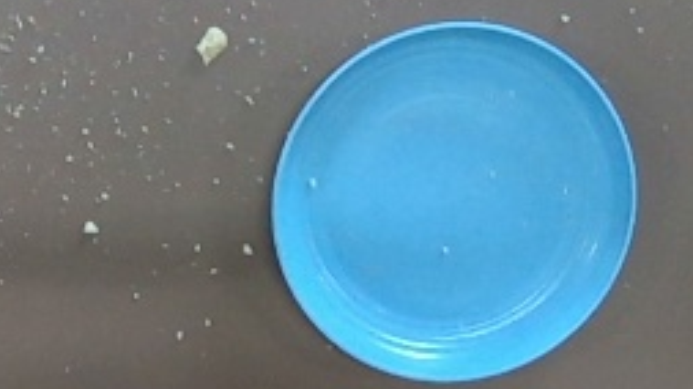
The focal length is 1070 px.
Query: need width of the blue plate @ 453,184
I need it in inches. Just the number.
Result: 7.8
